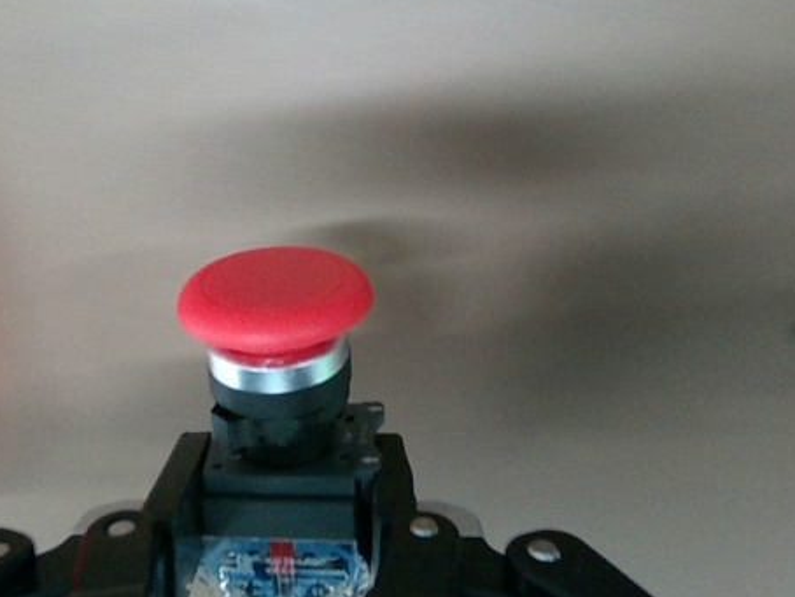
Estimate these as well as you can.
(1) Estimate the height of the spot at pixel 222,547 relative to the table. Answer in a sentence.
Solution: It's 8.3 centimetres up.
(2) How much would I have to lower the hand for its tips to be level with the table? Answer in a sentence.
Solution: The drop is 5.5 centimetres.
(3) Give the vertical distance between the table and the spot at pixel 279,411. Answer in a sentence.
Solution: Its height is 8.2 centimetres.
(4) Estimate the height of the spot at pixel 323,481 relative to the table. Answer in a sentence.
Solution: Its height is 8.2 centimetres.
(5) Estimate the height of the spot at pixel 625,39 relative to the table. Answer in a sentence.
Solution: Its height is 0.0 centimetres.
